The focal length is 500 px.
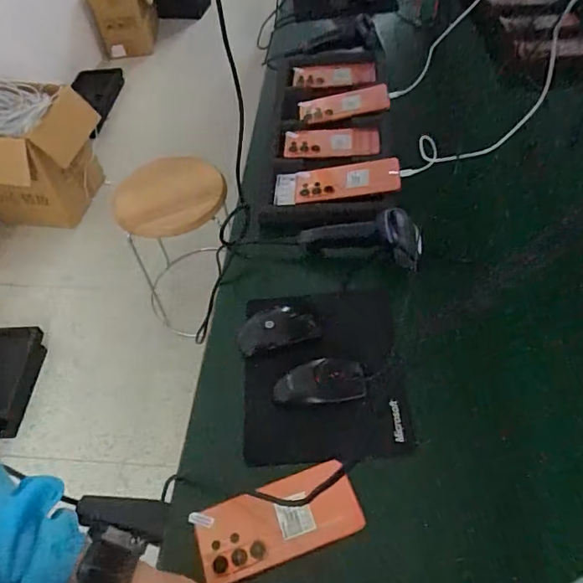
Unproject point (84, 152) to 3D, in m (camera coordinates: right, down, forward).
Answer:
(-0.704, -0.471, 1.690)

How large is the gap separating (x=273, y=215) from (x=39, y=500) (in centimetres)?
54.4

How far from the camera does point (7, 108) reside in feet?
5.17

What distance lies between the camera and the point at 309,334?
0.64 m

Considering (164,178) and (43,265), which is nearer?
(164,178)

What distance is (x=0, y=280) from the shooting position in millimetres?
1670

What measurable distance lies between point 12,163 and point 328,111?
44.39 inches

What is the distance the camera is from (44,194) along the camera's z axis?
1.65m

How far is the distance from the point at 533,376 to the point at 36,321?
4.845ft

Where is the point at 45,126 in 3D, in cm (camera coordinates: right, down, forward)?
(-79.2, -53.0, 160.3)

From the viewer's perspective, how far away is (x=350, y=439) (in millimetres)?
574

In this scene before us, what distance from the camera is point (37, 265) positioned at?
5.620 feet

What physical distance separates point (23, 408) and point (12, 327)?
241mm

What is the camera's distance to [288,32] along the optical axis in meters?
1.22

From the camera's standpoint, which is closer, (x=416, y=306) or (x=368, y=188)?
(x=416, y=306)

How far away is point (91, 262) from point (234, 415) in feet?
4.17

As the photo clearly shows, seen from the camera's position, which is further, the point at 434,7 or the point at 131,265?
the point at 131,265

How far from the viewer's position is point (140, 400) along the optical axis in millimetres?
1411

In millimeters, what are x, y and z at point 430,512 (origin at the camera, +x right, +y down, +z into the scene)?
(145, 230, 518)

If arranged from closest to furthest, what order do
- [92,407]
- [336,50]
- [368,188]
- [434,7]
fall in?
[368,188], [336,50], [434,7], [92,407]

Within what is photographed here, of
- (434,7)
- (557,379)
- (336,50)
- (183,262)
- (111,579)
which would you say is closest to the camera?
(111,579)

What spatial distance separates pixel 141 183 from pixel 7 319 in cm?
68.4

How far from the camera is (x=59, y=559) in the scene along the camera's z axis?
1.059 feet
